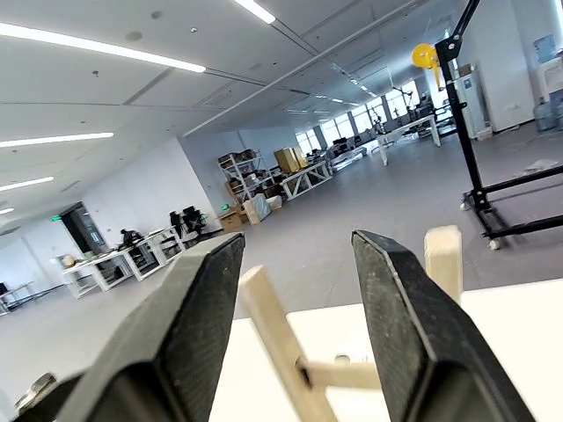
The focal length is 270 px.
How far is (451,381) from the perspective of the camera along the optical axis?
5.0cm

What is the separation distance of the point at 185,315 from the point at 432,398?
0.177 feet

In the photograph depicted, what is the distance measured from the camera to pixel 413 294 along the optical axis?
0.060 meters

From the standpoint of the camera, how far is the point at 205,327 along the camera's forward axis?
0.067m

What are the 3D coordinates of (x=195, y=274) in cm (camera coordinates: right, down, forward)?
(-2.4, 1.3, 6.6)

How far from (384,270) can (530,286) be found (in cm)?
47.6

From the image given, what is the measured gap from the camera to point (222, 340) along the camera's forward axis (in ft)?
0.254

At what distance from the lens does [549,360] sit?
0.957 ft

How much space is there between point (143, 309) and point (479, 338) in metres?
0.071

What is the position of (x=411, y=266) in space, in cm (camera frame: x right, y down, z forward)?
(3.1, 1.1, 6.8)

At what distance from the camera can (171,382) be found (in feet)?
0.183

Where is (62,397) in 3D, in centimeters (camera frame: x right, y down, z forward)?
(-17.8, 13.5, 20.4)

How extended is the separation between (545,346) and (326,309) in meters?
0.338

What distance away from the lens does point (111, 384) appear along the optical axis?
4.7cm

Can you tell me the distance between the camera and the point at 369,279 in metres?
0.082

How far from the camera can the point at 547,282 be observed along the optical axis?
1.272 ft
